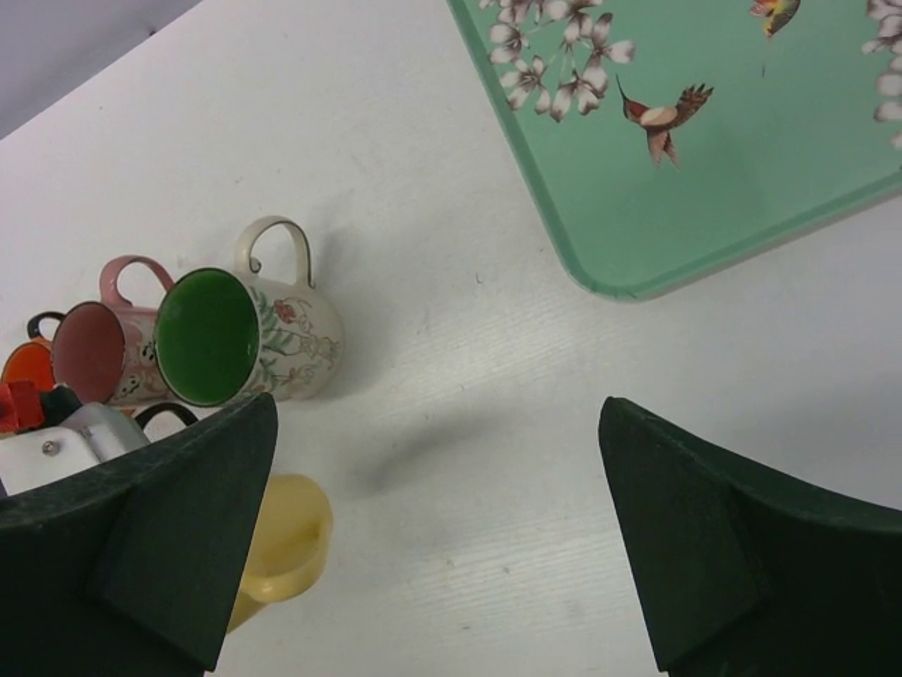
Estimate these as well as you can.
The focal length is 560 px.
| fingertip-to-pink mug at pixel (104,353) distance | 43 cm. |
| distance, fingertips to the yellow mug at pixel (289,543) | 22 cm. |
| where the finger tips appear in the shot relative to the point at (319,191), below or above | Below. |
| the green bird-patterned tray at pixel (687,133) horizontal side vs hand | Right. |
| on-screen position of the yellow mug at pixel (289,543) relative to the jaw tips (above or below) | Below. |
